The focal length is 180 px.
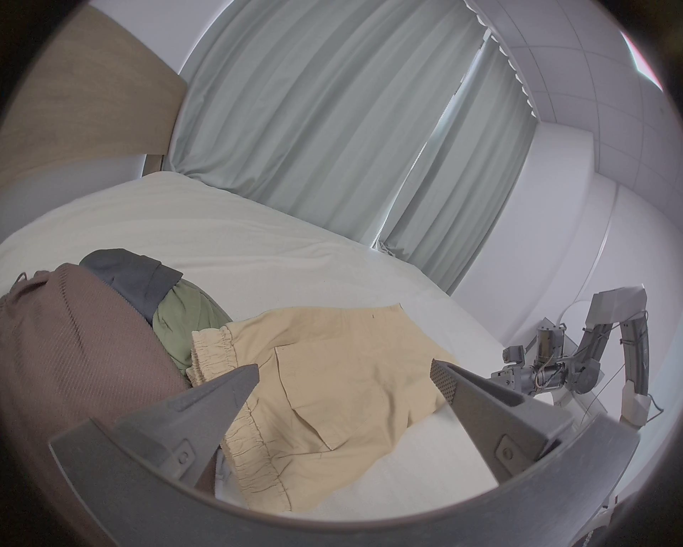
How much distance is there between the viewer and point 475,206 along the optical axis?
1500 mm

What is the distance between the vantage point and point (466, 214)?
1502 mm

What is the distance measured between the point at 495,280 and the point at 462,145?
1.402 m

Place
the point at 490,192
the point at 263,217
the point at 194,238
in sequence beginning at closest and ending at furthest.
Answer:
the point at 194,238 < the point at 263,217 < the point at 490,192

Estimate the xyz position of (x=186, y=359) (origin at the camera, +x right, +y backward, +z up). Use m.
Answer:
(-0.157, -0.142, -0.087)

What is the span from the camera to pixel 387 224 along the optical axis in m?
1.353

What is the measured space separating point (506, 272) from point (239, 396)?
2343mm

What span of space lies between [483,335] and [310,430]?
1.025 metres

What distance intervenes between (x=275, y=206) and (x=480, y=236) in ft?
6.754

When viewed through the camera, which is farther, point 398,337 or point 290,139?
point 290,139

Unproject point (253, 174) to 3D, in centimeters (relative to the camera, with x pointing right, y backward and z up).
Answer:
(-47.2, -86.5, 53.6)

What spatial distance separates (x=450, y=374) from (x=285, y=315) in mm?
166

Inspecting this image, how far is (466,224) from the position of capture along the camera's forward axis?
5.178 ft

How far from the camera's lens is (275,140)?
810 millimetres

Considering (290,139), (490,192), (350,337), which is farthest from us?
(490,192)

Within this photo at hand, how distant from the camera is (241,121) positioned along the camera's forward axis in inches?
27.79

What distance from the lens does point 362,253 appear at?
1.056 meters

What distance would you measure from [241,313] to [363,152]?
3.720 feet

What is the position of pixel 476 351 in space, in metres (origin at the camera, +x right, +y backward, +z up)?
(0.508, -0.566, -0.292)

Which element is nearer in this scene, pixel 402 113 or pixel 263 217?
pixel 263 217

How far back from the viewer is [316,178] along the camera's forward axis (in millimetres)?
1022

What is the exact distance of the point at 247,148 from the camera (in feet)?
2.605

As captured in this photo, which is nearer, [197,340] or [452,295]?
[197,340]
